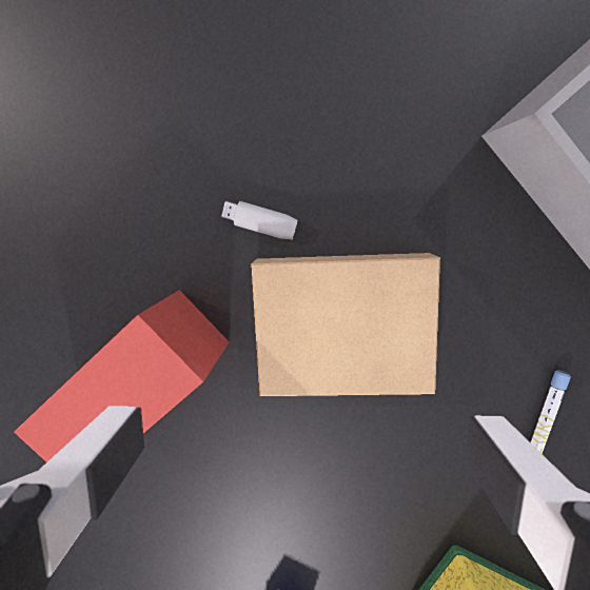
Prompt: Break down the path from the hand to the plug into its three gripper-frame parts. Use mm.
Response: 22 millimeters to the left; 58 millimeters up; 95 millimeters forward.

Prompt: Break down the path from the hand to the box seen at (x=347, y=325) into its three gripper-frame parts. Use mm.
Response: 21 millimeters to the right; 8 millimeters up; 81 millimeters forward.

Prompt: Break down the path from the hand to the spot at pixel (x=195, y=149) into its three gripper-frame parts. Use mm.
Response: 56 millimeters to the left; 92 millimeters up; 104 millimeters forward.

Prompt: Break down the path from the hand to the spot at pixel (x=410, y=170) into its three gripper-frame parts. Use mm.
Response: 51 millimeters to the right; 82 millimeters up; 102 millimeters forward.

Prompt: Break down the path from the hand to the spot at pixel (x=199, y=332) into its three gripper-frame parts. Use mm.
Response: 53 millimeters to the left; 3 millimeters up; 84 millimeters forward.

